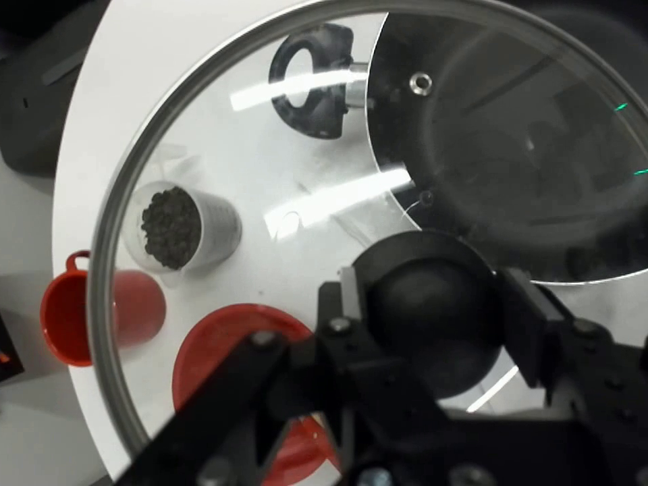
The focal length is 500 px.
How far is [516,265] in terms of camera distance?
0.751 ft

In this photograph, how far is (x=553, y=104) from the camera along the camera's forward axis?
8.56 inches

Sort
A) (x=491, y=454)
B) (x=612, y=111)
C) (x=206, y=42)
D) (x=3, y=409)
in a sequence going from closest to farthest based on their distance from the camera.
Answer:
(x=491, y=454) < (x=612, y=111) < (x=206, y=42) < (x=3, y=409)

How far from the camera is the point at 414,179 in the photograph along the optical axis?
23.3 cm

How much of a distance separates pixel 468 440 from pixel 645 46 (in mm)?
406

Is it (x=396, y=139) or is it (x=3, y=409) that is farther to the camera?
(x=3, y=409)

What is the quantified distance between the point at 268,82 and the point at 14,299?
3.398 ft

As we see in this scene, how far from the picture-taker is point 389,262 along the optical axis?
6.57 inches

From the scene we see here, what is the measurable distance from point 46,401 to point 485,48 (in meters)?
1.126

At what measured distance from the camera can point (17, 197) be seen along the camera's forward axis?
1.098m

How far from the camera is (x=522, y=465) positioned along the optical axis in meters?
0.085

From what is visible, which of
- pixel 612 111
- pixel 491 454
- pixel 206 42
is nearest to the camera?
pixel 491 454

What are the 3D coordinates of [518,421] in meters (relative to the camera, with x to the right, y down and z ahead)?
(0.038, 0.035, 0.095)

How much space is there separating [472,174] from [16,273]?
109.9cm

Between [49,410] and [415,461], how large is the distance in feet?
3.843

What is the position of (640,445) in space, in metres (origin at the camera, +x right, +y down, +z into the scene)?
(0.051, 0.033, 0.079)

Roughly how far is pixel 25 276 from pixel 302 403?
1.145 metres

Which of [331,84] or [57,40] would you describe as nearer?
[331,84]

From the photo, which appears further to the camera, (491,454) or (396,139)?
(396,139)

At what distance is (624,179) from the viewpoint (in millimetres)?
216

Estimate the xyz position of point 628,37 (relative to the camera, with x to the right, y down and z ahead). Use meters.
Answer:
(0.234, -0.158, 0.375)

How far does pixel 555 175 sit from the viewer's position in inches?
8.77

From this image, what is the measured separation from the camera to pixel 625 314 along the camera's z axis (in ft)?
1.273
